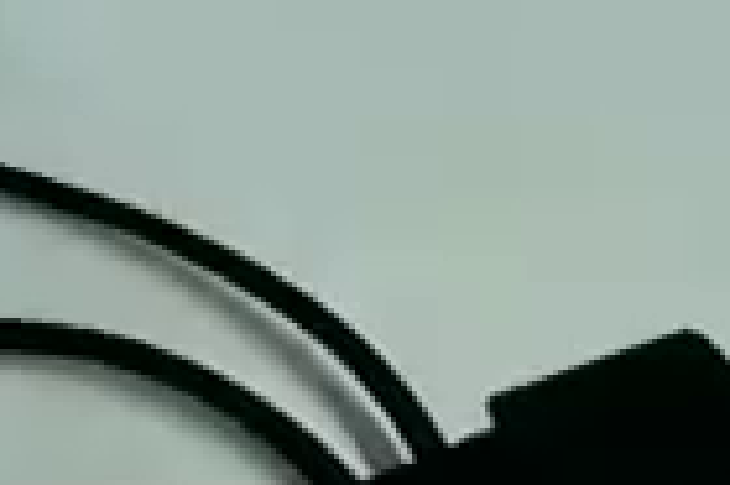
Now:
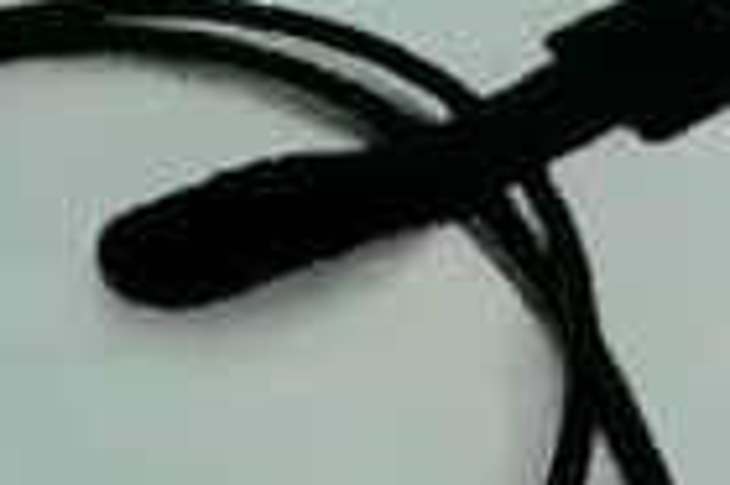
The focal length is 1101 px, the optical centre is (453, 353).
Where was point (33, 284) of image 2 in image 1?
out of view
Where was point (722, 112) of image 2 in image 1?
out of view
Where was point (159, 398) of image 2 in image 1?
out of view
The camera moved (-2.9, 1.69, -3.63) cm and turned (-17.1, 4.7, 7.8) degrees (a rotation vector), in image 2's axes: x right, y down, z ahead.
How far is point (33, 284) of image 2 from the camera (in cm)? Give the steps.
Match in image 1: out of view, so can't triangulate
Depth by eye ≈ 18.1 cm
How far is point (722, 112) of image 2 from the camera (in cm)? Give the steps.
Match in image 1: out of view, so can't triangulate
Depth by eye ≈ 20.4 cm
